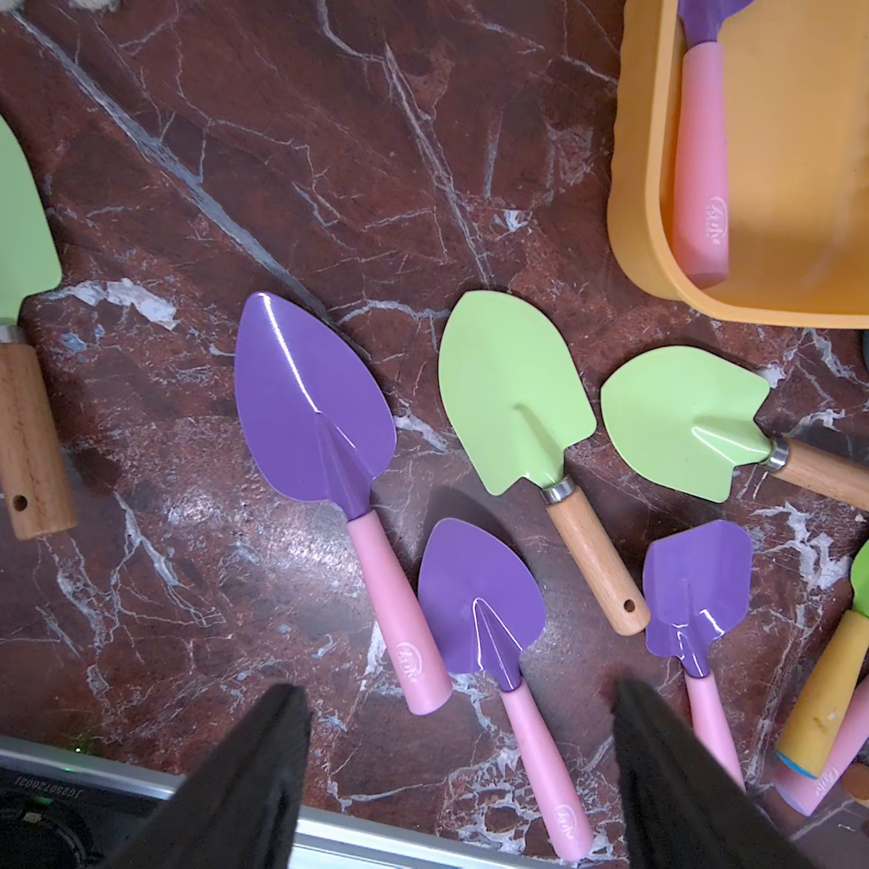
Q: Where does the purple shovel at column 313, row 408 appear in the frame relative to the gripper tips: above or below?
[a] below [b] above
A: [b] above
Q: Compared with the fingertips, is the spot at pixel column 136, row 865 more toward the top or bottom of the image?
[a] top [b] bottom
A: [b] bottom
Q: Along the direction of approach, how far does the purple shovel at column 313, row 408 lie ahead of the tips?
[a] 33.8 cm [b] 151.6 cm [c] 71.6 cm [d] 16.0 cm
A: [d] 16.0 cm
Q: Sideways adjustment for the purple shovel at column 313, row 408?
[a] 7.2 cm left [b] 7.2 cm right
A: [a] 7.2 cm left
